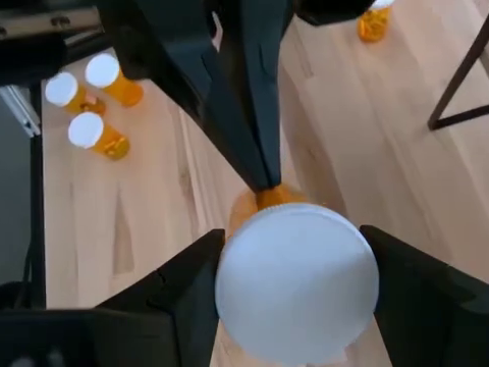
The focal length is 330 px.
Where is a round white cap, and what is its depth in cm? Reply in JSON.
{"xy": [102, 69], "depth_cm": 42.1}
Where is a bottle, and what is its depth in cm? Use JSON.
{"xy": [374, 19], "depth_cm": 38.6}
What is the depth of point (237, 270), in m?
0.085
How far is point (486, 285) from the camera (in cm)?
6.7
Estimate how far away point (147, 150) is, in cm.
45.0
